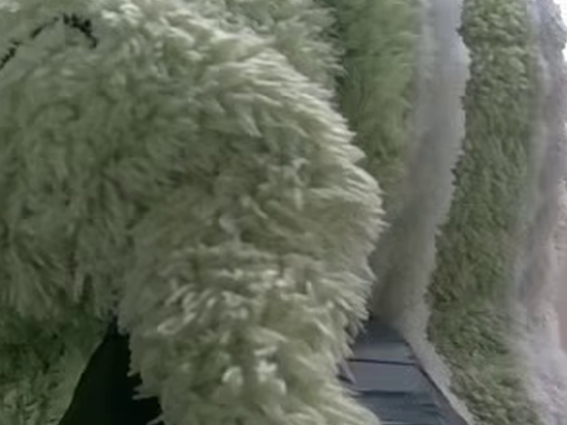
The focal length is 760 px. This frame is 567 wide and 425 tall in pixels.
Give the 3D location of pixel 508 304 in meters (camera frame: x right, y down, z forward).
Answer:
(0.029, 0.012, 0.107)

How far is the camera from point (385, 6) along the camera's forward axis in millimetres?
86

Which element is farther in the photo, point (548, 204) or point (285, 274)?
point (548, 204)

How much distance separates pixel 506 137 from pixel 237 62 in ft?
0.165

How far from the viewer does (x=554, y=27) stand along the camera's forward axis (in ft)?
0.356

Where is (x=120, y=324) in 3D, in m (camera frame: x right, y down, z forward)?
(-0.014, 0.010, 0.065)

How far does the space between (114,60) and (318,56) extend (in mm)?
23

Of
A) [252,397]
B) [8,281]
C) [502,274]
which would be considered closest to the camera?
[252,397]

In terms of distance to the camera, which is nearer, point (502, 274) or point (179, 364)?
point (179, 364)

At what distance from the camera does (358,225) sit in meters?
0.065

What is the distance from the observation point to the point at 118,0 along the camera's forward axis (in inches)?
2.75

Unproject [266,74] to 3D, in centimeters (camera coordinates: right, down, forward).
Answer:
(-0.2, -1.2, 6.8)

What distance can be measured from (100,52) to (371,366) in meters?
0.036

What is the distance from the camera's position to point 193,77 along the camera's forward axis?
6.7 cm

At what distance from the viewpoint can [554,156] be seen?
0.108 m

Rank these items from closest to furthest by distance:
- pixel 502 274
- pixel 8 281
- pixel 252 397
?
pixel 252 397
pixel 8 281
pixel 502 274

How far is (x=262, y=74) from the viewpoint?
68mm

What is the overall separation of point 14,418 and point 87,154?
0.106ft

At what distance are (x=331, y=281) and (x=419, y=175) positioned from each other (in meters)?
0.042

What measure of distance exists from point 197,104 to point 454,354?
55 millimetres

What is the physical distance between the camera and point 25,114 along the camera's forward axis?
0.222ft

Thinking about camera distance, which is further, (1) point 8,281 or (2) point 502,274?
(2) point 502,274

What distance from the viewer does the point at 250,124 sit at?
6.5 cm
